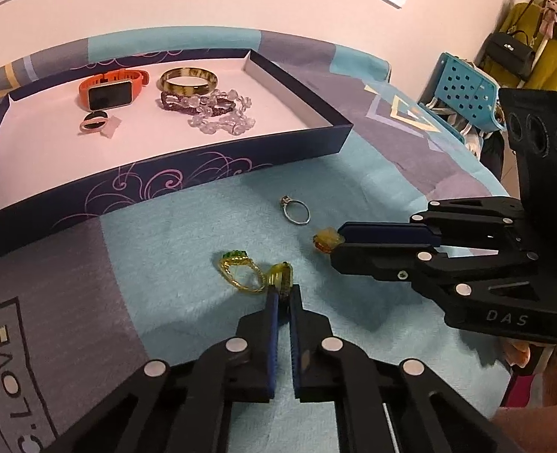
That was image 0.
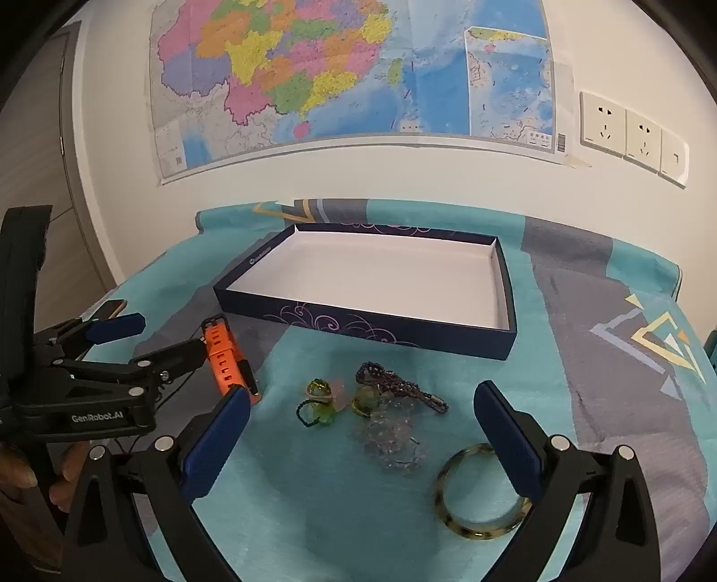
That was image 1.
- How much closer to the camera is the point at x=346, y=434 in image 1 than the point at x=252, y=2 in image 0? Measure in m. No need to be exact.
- 0.12 m
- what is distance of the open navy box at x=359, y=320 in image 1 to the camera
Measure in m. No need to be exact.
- 0.23 m
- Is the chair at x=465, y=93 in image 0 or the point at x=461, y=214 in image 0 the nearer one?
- the point at x=461, y=214 in image 0
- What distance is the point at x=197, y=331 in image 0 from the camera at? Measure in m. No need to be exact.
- 0.11 m
